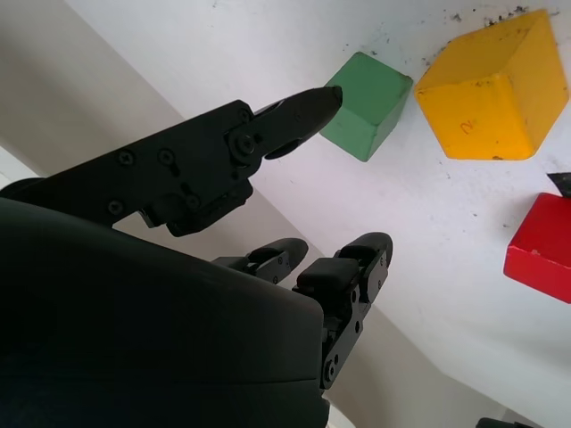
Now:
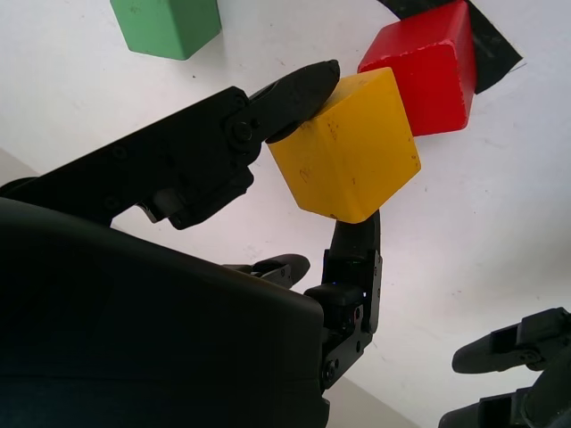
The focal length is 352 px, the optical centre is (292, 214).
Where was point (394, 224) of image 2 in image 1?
[481, 274]
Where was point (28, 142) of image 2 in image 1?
[166, 80]
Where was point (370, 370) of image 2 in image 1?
[408, 321]
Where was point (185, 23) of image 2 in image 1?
[377, 141]
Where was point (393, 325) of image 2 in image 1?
[444, 312]
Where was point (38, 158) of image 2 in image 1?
[171, 92]
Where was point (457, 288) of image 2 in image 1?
[511, 322]
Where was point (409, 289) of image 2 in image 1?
[471, 305]
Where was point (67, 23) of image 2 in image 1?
[250, 45]
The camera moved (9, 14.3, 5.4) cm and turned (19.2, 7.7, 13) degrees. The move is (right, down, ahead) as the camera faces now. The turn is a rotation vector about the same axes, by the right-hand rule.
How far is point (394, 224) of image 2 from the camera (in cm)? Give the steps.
Match in image 1: (481, 274)
Lens distortion: small
Corrected for the turn = (481, 274) rotated by (-19.2, -7.7, -13) degrees = (461, 355)
Parallax in y = 355 - 224 = 131 px
Pixels from centre = 355 - 214 = 141 px
Depth = (focal length * move down - pixels from centre * move ahead) / parallax = (352 * 14.3 - 141 * 5.4) / 131 = (5033.6 - 761.4) / 131 = 4272.2 / 131 = 32.6 cm
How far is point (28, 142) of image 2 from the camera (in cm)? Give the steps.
Match in image 1: (166, 80)
Lens distortion: small
Corrected for the turn = (166, 80) rotated by (-19.2, -7.7, -13) degrees = (104, 236)
Parallax in y = 236 - 142 = 94 px
Pixels from centre = 236 - 214 = 22 px
Depth = (focal length * move down - pixels from centre * move ahead) / parallax = (352 * 14.3 - 22 * 5.4) / 94 = (5033.6 - 118.8) / 94 = 4914.8 / 94 = 52.3 cm
